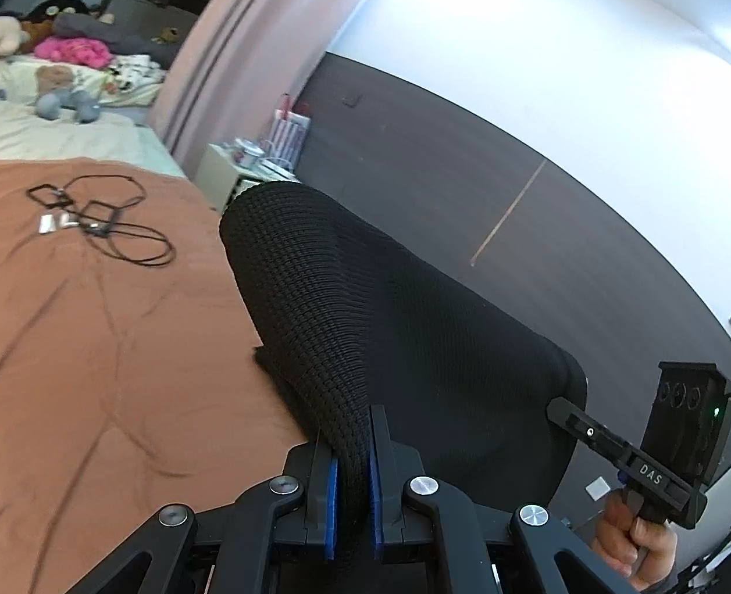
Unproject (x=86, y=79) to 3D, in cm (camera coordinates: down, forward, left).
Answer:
(-93.4, 92.8, 111.8)

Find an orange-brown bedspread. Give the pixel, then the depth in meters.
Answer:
[55,354], 0.327 meters

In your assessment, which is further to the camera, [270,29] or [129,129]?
[270,29]

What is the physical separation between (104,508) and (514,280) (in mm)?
1326

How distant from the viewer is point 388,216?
4.962 feet

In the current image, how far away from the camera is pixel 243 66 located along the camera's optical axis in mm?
1319

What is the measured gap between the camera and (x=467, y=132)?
4.326 ft

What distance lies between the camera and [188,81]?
118.5 centimetres

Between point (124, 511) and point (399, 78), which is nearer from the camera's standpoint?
point (124, 511)

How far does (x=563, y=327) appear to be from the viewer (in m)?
1.158

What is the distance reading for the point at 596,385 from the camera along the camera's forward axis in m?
1.088

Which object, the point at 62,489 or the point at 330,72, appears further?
the point at 330,72

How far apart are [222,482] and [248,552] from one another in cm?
37.0

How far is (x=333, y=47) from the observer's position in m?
1.627

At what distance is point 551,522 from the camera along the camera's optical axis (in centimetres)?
5.9

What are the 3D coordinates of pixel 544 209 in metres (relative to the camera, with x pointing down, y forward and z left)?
(-0.331, 1.183, -0.660)

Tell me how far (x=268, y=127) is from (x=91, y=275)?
1.436 metres

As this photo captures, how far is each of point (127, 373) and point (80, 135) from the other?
971 mm
